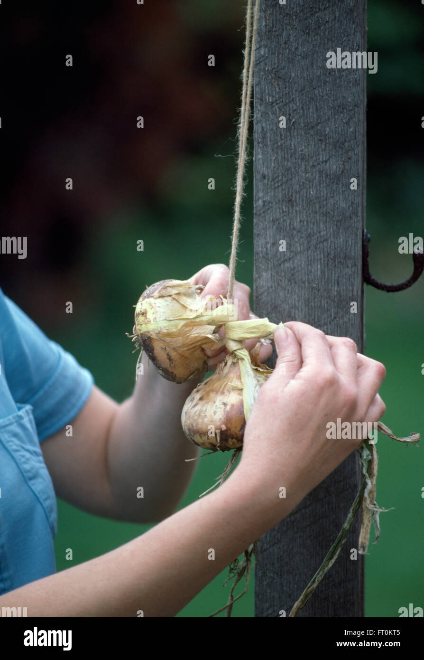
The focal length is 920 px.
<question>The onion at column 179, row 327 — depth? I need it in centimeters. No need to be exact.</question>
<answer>It's about 76 centimeters away.</answer>
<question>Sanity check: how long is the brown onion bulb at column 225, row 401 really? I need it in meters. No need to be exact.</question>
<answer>Roughly 0.09 meters at its longest.</answer>
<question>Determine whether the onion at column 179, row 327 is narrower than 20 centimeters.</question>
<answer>yes</answer>
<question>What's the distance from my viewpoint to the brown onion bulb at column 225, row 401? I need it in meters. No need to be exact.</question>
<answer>0.74 meters or so.</answer>
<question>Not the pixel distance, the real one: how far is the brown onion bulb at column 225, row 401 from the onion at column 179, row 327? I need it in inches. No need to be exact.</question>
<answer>It comes to 3 inches.</answer>
